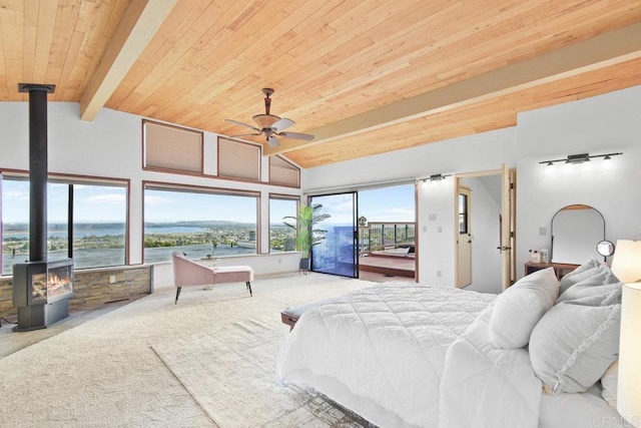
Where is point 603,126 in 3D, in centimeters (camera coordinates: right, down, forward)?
(351, -108, 387)

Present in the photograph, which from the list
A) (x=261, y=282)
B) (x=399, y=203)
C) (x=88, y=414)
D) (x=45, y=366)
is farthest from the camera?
(x=399, y=203)

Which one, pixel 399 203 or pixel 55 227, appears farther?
pixel 399 203

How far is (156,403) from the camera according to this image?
2.13 m

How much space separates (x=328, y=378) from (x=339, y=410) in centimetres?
24

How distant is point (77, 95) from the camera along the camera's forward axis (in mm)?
4574

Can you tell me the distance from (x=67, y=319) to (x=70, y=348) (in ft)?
4.31

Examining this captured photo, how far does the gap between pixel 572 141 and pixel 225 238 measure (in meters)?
6.08

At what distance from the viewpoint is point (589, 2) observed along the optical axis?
2.55 metres

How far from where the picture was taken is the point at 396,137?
582cm

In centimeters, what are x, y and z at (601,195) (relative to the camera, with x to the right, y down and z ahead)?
(352, -23, 390)

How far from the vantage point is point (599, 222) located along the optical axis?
3904mm

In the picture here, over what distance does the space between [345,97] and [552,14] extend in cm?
244

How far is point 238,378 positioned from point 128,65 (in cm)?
318

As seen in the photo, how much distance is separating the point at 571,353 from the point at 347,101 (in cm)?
407

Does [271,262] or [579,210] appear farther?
[271,262]

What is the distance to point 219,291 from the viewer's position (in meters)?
5.56

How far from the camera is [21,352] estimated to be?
299 centimetres

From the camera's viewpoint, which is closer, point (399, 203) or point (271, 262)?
point (271, 262)

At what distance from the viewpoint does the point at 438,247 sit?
568cm

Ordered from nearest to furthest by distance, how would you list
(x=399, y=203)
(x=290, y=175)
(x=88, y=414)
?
(x=88, y=414), (x=290, y=175), (x=399, y=203)

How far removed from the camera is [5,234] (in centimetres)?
435

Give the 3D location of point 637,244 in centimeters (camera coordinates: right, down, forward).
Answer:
(230, 22, 227)
